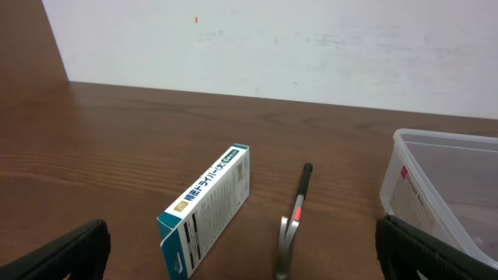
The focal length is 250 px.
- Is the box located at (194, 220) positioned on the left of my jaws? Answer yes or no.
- yes
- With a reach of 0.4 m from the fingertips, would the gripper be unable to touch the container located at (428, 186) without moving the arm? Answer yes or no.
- no
